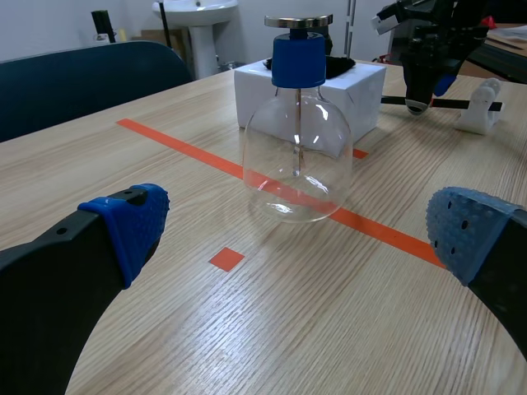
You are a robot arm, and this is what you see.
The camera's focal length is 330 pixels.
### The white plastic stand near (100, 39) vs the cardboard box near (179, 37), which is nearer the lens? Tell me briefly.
That would be the white plastic stand.

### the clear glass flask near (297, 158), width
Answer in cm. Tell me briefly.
The clear glass flask near (297, 158): about 8.7 cm.

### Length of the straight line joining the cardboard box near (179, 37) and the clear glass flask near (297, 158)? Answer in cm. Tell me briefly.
Roughly 238.0 cm.

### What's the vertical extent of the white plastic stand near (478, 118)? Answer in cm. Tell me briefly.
I'd say 6.1 cm.

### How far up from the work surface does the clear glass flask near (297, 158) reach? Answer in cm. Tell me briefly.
I'd say 10.3 cm.

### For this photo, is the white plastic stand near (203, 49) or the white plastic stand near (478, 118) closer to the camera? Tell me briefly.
Going with the white plastic stand near (478, 118).

